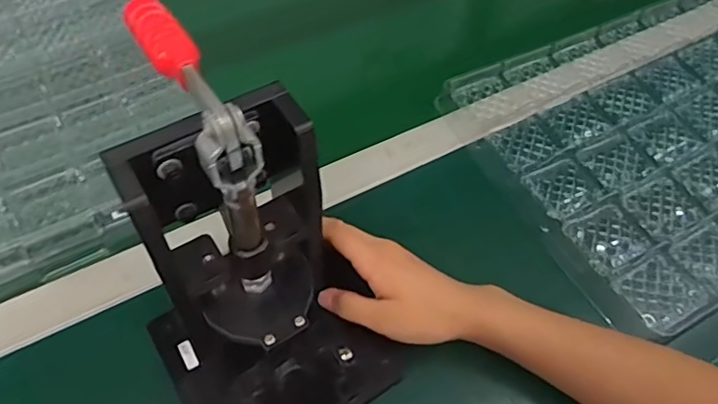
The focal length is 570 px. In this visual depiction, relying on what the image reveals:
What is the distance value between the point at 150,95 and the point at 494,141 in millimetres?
334

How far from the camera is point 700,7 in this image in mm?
683

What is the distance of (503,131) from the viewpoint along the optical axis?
55.2cm

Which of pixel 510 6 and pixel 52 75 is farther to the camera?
pixel 510 6

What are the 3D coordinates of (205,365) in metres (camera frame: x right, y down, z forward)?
(-0.104, 0.111, 0.400)

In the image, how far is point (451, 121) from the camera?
56.6 cm

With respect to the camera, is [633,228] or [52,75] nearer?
[633,228]

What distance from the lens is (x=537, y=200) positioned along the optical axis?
505mm

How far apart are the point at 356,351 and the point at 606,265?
8.98 inches

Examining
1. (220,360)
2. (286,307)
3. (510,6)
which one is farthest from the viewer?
(510,6)

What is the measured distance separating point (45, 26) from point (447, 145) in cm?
43.7

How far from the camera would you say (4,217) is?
1.503 ft

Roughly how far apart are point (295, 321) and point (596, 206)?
0.311m

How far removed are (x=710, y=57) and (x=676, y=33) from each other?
0.048 meters

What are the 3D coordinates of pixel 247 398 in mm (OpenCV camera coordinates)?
(-72, 128, 382)

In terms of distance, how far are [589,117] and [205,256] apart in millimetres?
425

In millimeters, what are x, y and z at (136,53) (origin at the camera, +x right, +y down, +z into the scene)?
(-229, -154, 583)

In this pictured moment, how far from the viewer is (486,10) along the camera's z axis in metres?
1.183

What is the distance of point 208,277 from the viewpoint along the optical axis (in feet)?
1.059

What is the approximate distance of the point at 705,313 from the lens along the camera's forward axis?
0.458m

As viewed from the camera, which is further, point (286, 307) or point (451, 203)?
point (451, 203)

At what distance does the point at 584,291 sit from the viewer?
1.530 ft

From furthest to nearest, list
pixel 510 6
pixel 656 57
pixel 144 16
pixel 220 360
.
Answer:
pixel 510 6 → pixel 656 57 → pixel 220 360 → pixel 144 16
